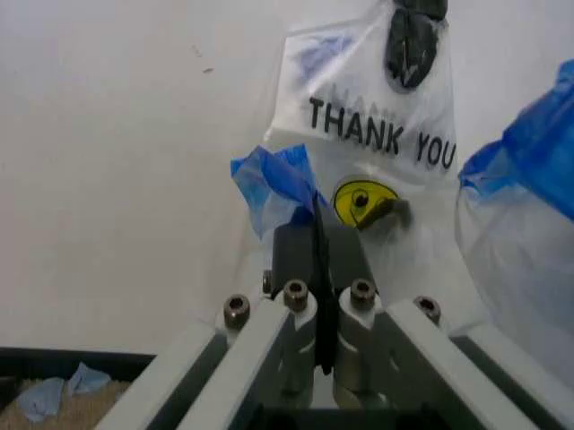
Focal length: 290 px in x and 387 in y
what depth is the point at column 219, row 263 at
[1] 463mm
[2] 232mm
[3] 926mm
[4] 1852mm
1
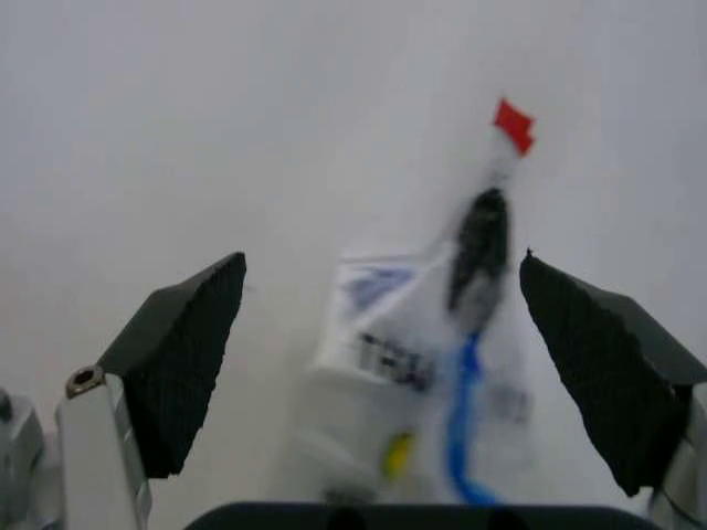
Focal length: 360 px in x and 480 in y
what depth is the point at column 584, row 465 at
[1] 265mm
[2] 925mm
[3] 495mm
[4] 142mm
3
